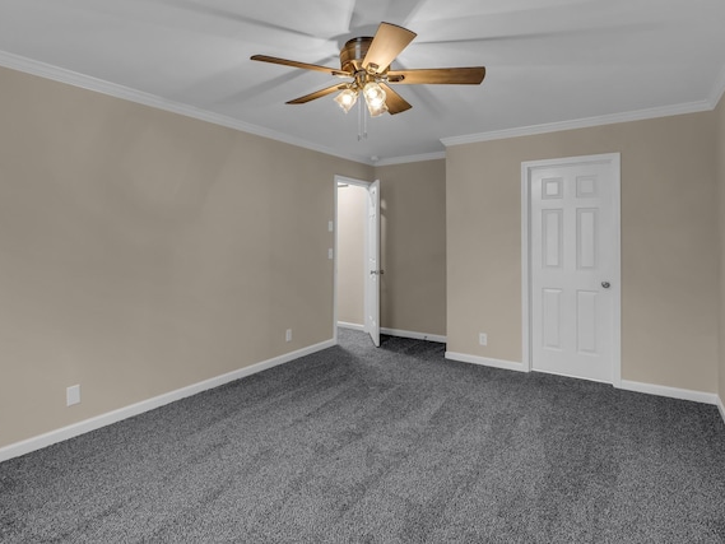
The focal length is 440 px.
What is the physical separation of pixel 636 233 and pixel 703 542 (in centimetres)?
247

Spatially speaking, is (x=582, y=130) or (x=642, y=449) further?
(x=582, y=130)

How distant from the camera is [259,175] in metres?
4.15

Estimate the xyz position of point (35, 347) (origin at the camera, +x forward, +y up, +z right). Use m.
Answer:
(2.62, -0.46, -2.01)

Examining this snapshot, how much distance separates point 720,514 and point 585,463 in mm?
609

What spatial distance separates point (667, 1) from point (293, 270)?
139 inches

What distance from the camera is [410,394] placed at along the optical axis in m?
3.66

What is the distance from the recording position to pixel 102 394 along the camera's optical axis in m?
2.97

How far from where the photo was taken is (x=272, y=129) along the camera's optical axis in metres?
4.16

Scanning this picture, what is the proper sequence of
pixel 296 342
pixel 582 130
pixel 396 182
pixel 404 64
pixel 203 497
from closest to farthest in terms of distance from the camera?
pixel 203 497 < pixel 404 64 < pixel 582 130 < pixel 296 342 < pixel 396 182

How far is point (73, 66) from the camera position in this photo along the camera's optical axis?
263 centimetres

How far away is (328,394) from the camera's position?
3.64 meters

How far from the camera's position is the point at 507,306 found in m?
4.34

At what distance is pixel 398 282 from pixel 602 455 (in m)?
3.39

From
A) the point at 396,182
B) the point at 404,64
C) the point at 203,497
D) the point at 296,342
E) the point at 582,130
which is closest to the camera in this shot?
the point at 203,497

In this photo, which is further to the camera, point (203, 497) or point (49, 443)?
point (49, 443)

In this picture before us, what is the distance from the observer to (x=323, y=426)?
3022 mm

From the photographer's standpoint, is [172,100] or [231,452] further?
[172,100]

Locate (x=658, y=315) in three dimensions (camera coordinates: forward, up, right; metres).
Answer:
(3.67, -0.36, 2.42)

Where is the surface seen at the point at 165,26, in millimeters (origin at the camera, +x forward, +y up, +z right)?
(2155, 1228, -988)

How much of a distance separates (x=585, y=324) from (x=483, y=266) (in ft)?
3.42

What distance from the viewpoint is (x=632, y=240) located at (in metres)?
3.74

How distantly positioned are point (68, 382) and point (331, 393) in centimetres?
190
